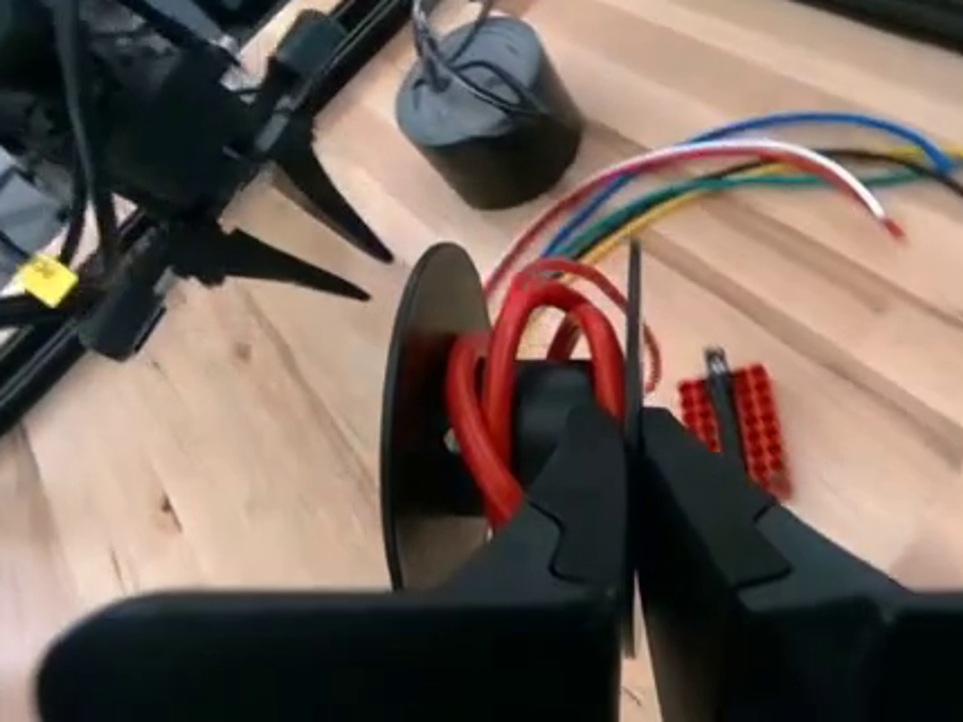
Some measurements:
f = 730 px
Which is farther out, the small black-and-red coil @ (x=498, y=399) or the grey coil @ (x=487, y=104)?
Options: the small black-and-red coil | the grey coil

the grey coil

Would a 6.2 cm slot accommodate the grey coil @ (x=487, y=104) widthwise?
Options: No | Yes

No

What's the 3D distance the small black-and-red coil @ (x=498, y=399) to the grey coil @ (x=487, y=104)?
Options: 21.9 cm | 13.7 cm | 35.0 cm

35.0 cm

